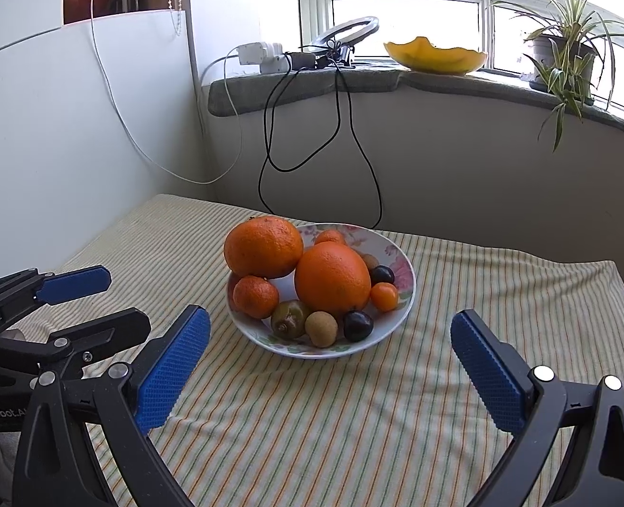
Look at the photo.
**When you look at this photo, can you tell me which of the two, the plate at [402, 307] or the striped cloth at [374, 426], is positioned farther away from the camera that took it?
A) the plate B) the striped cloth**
A) the plate

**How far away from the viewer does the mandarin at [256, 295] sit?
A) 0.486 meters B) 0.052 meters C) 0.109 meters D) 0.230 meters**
D) 0.230 meters

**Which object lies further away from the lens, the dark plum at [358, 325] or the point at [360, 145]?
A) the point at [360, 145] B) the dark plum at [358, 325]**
A) the point at [360, 145]

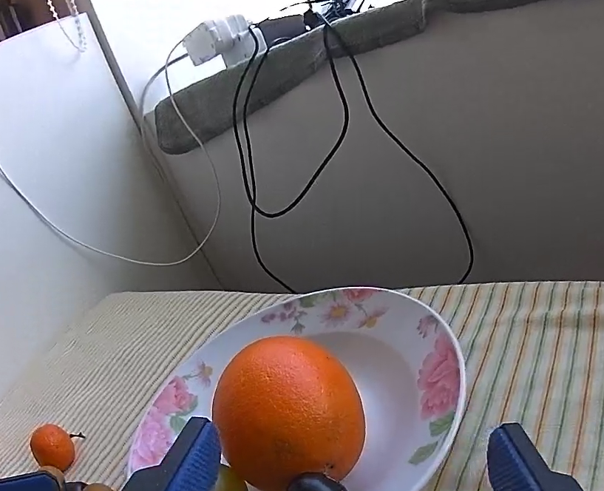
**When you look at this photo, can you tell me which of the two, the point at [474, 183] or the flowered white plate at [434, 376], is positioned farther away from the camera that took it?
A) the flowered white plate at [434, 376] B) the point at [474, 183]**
B) the point at [474, 183]

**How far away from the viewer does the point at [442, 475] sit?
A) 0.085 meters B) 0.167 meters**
B) 0.167 meters

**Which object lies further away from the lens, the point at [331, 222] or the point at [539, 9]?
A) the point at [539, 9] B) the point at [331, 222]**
B) the point at [331, 222]

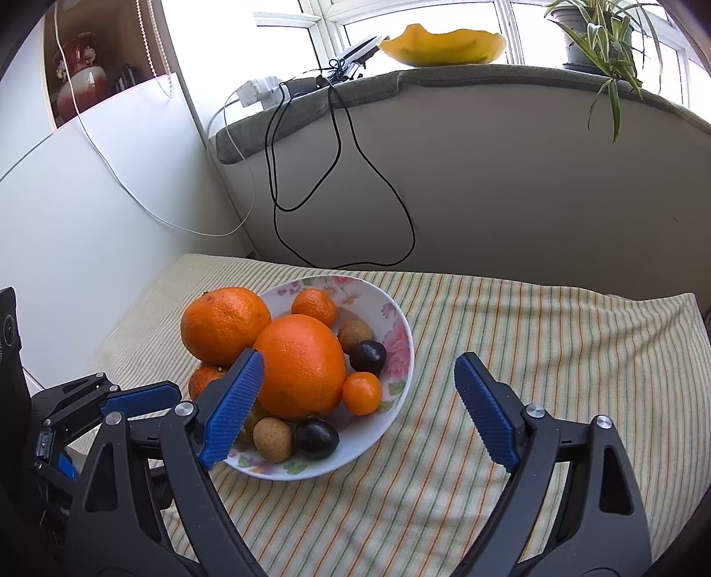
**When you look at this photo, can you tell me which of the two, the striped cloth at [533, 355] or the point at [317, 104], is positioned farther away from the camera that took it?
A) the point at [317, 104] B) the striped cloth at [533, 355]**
A) the point at [317, 104]

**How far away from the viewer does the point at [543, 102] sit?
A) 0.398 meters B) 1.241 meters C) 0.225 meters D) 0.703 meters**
C) 0.225 meters

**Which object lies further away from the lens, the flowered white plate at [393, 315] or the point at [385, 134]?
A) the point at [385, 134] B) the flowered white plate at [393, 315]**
A) the point at [385, 134]

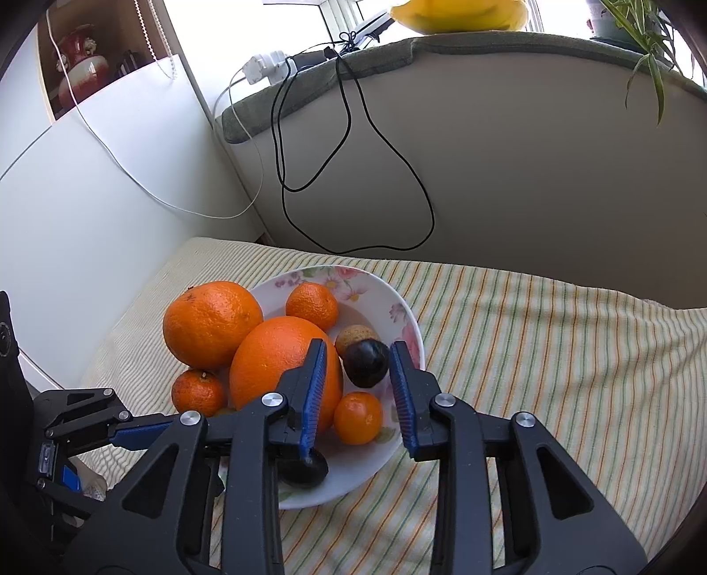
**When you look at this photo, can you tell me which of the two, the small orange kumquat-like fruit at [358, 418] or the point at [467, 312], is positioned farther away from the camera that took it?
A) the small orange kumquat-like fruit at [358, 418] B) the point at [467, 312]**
B) the point at [467, 312]

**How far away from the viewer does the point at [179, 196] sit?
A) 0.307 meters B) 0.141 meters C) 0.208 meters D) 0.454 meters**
D) 0.454 meters

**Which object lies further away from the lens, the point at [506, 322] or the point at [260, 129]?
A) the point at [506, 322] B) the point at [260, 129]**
B) the point at [260, 129]

